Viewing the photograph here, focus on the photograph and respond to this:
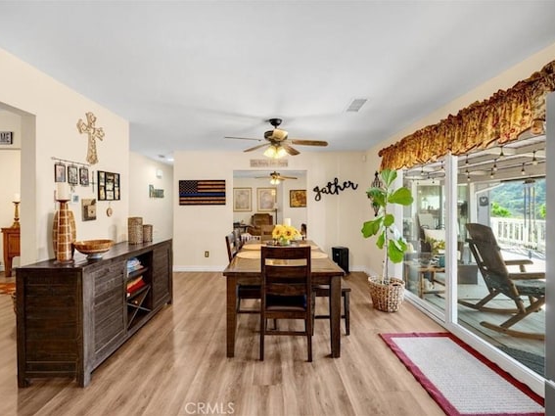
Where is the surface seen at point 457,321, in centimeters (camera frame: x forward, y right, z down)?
(307, 193, 122)

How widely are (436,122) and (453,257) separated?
1559 mm

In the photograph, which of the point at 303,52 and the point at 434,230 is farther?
the point at 434,230

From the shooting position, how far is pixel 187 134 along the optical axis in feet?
14.5

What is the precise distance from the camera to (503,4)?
160 centimetres

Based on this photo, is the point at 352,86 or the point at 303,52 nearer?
the point at 303,52

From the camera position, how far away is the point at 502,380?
7.29ft

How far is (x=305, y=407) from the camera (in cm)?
188

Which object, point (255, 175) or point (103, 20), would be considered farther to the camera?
point (255, 175)

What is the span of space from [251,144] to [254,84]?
2334 millimetres

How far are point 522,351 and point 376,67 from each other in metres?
2.74

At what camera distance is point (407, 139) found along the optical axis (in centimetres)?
380

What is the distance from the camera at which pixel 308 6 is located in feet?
5.26

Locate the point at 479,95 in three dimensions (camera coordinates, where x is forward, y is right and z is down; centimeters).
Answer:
(266, 187, -105)

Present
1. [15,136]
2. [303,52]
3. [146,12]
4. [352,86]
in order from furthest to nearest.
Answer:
1. [15,136]
2. [352,86]
3. [303,52]
4. [146,12]

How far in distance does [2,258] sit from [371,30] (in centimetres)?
726

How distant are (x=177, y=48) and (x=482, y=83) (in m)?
2.65

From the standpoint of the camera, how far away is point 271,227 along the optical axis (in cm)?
458

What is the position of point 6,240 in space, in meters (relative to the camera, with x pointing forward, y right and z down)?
(4.94, -4.84, 0.57)

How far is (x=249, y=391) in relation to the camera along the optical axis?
2.05 metres

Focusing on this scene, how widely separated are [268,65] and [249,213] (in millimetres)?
7768

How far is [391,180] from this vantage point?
12.3 ft

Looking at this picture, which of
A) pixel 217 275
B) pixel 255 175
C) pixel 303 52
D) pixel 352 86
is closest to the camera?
pixel 303 52
